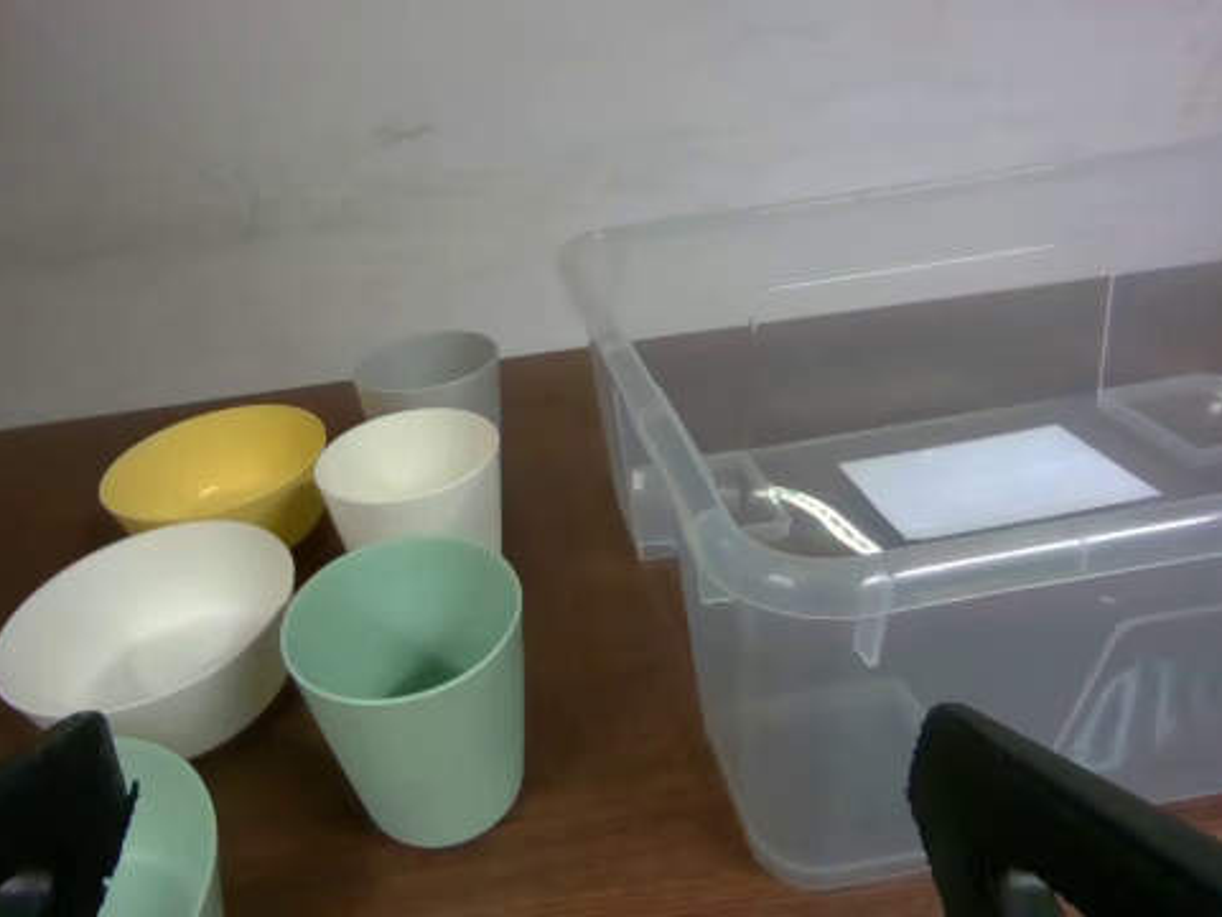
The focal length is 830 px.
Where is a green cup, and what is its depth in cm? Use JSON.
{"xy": [403, 648], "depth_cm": 29.8}
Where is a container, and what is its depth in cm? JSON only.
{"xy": [1009, 360], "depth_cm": 44.3}
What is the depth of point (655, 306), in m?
0.41
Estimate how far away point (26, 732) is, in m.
0.34
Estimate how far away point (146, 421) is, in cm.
59.9
